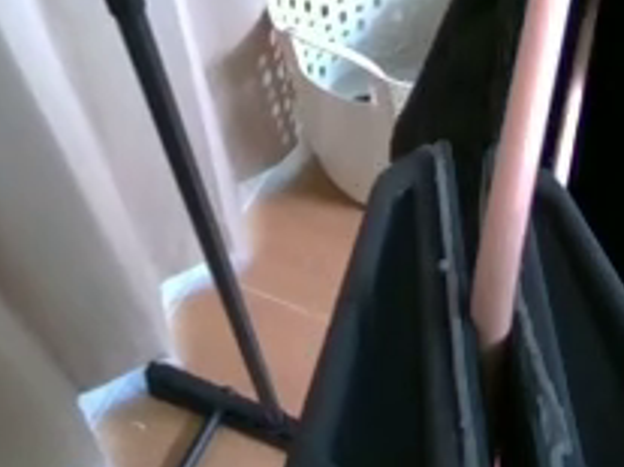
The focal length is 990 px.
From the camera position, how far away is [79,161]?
1.070 metres

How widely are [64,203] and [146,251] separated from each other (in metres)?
0.313

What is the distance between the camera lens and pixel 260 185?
1.541 metres

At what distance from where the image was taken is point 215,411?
1.337m

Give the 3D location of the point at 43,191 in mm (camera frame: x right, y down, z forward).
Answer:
(-275, -44, 1048)

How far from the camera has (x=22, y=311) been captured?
119.0 centimetres

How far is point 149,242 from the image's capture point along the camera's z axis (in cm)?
137.6

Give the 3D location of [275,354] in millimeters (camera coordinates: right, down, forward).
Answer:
(-47, 169, 1393)

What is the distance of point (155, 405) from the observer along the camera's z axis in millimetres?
1385

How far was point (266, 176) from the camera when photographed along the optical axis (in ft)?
5.043

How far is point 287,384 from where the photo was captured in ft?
4.476

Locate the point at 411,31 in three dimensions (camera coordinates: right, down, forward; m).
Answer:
(0.167, -0.333, 1.616)

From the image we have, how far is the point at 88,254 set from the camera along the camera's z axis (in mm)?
1152
